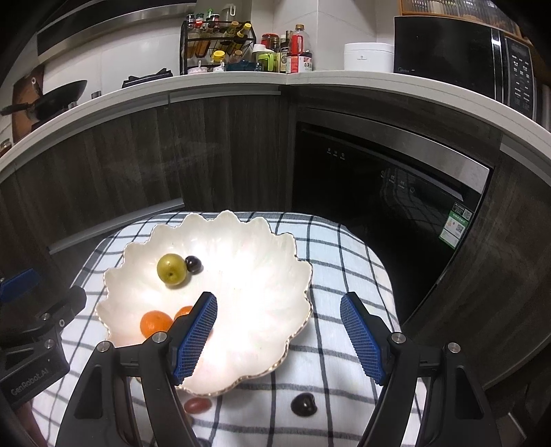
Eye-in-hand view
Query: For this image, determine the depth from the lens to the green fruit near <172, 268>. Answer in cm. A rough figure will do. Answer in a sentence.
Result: The range from the camera to the green fruit near <172, 268> is 28 centimeters.
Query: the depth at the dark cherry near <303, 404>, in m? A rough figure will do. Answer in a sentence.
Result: The distance between the lens and the dark cherry near <303, 404> is 0.16 meters.
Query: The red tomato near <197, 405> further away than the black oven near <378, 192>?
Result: nope
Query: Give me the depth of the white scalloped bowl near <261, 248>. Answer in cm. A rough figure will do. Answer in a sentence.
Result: Seen from the camera, the white scalloped bowl near <261, 248> lies at a depth of 33 centimeters.
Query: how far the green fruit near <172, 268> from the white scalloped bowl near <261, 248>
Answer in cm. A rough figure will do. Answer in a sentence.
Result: In the real scene, the green fruit near <172, 268> and the white scalloped bowl near <261, 248> are separated by 14 centimeters, point to point.
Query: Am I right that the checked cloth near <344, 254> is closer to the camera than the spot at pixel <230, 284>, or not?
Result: nope
